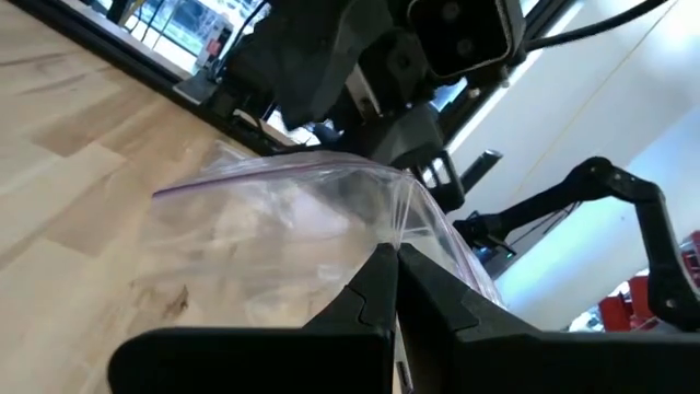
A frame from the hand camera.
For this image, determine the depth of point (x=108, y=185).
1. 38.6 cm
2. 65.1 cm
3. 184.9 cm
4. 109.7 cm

1

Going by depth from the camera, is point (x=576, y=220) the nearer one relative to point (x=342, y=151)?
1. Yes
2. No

2

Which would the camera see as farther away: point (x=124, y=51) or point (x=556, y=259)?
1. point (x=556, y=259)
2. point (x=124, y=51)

1

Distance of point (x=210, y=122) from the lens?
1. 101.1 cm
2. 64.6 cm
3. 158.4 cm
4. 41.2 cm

2

